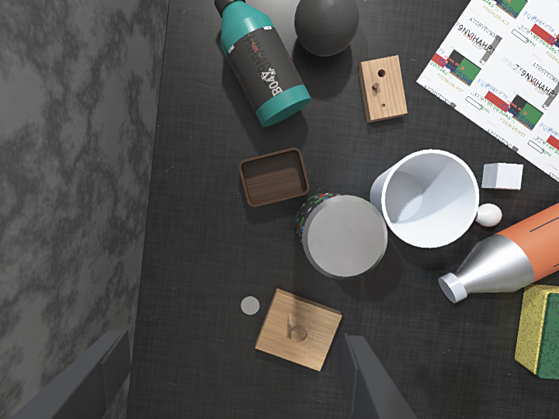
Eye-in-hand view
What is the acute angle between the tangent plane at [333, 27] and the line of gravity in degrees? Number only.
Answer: 54
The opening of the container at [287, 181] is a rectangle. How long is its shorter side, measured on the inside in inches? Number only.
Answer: 2
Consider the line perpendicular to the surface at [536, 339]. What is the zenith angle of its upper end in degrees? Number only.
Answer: 87
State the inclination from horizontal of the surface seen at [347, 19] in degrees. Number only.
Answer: 37
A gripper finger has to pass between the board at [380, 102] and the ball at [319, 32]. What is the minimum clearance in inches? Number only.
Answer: 1
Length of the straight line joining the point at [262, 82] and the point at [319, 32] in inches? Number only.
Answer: 3
